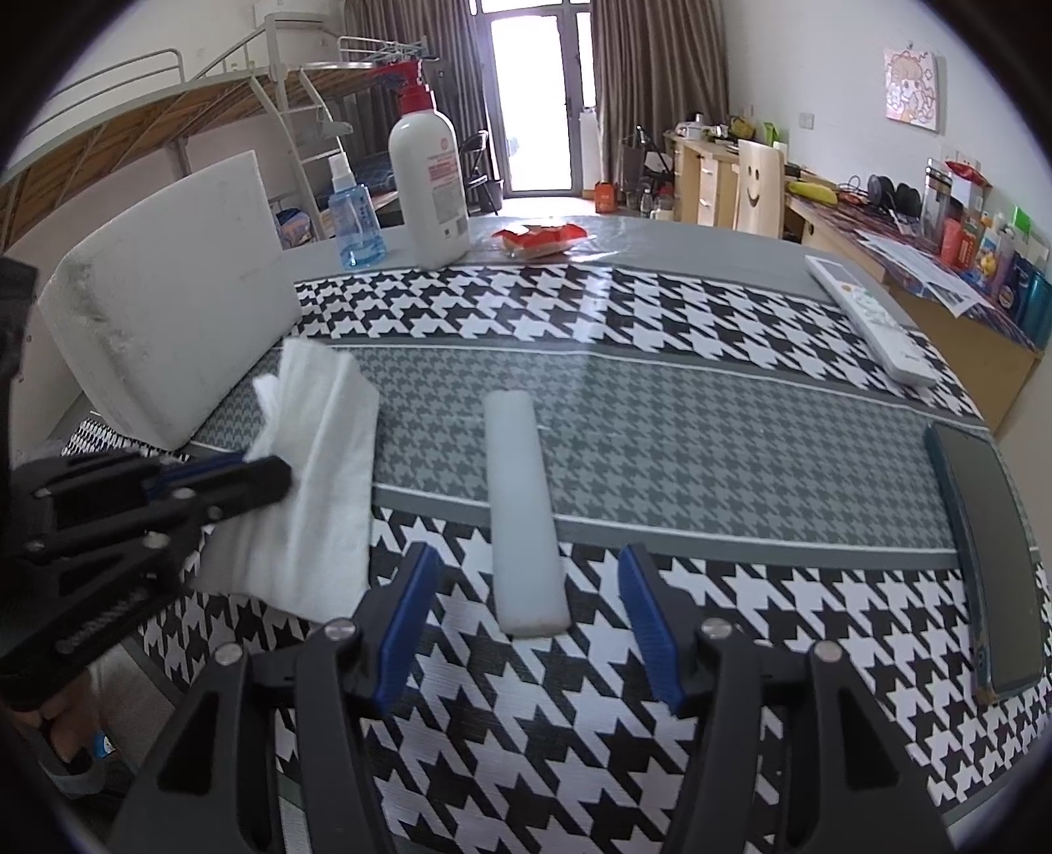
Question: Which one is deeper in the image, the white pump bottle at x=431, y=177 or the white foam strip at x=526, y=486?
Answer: the white pump bottle

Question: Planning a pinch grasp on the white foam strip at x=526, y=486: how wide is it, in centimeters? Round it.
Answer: ~2 centimeters

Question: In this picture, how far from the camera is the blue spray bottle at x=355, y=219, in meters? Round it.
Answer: ~0.34 meters

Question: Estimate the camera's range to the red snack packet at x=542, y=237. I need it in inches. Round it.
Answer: ~12 inches

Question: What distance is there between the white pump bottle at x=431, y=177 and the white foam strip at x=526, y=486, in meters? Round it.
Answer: ~0.27 meters

